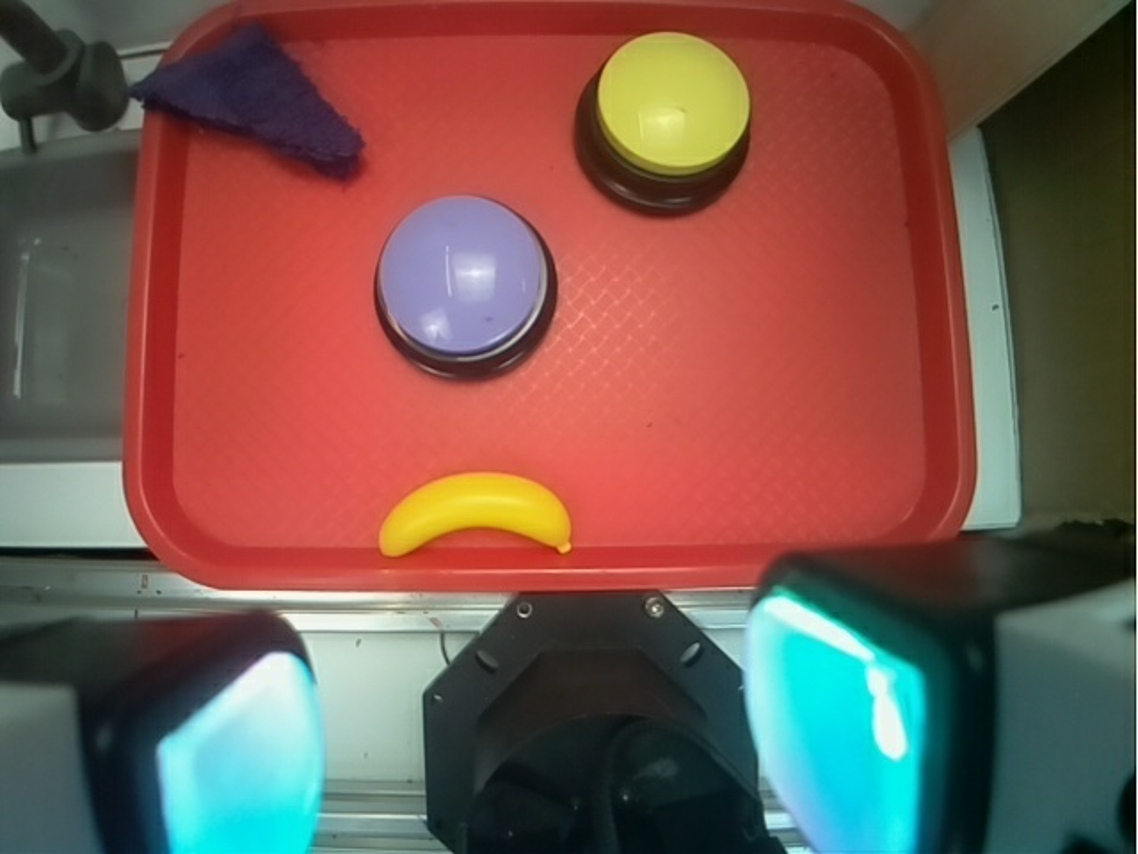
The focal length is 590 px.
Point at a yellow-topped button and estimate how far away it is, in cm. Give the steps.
Location: (669, 116)
Endpoints: (595, 110), (750, 98)
Size in the image = √((750 − 595)² + (110 − 98)²) = 155 px
Actual size ≈ 7.2 cm
Depth = focal length × actual size ÷ size in the image = 590 × 7.2 ÷ 155 = 27.4 cm
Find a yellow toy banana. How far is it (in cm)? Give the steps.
Location: (472, 513)
Endpoints: (387, 516), (568, 510)
Size in the image = √((568 − 387)² + (516 − 510)²) = 181 px
Actual size ≈ 8.2 cm
Depth = focal length × actual size ÷ size in the image = 590 × 8.2 ÷ 181 = 26.7 cm
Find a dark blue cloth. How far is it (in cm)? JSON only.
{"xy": [249, 95], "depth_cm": 27.4}
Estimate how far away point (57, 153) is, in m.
0.286
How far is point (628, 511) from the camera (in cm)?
28.1
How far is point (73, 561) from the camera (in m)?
0.276
